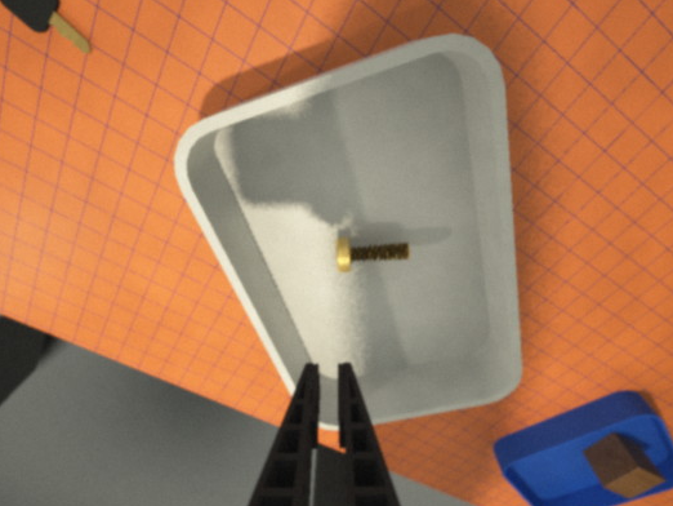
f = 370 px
From the hand's current position, the tray @ (566,466) is to the right.
The Euclidean distance from the gripper fingertips to the key @ (35,3) is 23.3 cm.
For alignment with the block @ (622,466), the direction of travel is right.
